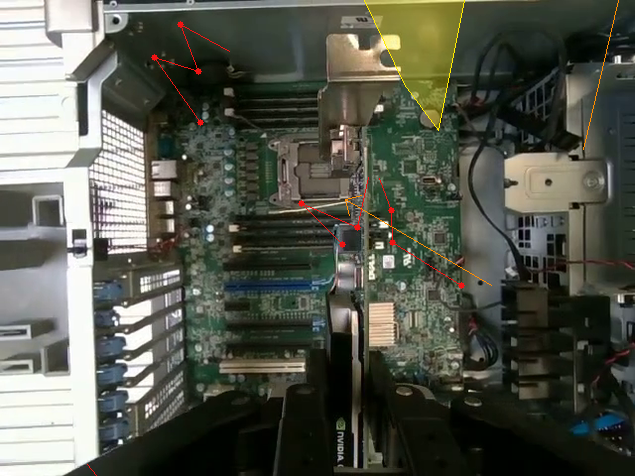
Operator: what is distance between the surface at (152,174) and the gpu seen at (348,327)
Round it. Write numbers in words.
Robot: thirty centimetres
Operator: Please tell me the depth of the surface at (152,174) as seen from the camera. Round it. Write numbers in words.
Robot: thirty-seven centimetres
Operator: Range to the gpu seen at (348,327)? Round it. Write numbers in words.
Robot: fifteen centimetres
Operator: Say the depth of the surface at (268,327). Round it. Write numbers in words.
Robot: forty centimetres
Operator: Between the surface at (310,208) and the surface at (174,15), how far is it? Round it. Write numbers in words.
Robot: twenty centimetres
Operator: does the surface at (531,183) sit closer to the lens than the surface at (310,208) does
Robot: yes
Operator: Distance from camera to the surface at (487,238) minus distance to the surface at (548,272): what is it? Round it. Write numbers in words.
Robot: six centimetres
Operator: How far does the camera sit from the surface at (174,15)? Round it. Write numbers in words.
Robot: twenty-six centimetres
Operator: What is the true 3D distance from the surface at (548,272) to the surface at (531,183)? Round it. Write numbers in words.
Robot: nine centimetres
